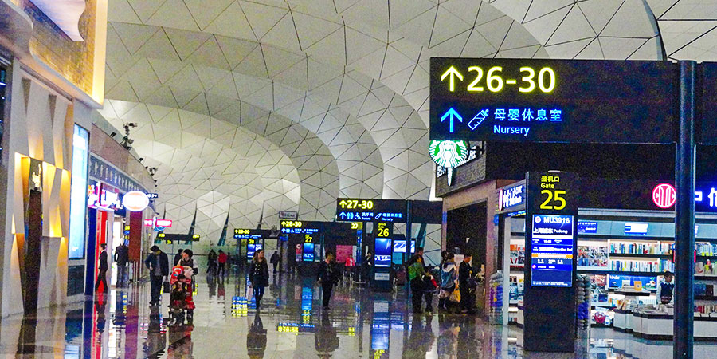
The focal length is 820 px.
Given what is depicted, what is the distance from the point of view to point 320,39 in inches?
1513

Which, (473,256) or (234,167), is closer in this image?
(473,256)

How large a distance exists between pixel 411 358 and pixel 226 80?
39674 mm

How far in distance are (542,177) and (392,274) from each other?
23123 mm

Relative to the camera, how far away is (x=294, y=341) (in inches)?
553

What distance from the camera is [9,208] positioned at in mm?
16359

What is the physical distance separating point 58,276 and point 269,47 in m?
23.9

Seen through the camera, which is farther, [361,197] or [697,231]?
[361,197]

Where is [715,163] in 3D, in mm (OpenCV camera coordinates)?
(8841, -384, 20391)

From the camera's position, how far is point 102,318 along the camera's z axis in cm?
1728

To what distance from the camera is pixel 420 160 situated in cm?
5097

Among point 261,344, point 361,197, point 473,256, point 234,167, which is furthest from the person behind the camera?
point 234,167

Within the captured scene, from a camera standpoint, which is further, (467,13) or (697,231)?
(467,13)

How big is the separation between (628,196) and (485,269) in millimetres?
4322

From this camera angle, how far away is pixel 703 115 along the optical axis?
974 cm

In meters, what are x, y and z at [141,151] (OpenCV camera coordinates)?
(-19.59, -2.48, 74.38)

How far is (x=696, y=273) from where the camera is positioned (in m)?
19.7

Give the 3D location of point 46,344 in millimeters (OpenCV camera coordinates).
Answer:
(-4687, 2472, 12383)

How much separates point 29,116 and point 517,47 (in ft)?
68.4

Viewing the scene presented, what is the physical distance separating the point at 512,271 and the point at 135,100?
38.6m

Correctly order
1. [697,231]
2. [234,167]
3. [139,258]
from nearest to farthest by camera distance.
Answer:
[697,231] → [139,258] → [234,167]

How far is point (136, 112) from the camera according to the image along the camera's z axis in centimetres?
6031

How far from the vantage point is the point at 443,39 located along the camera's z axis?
34.4m
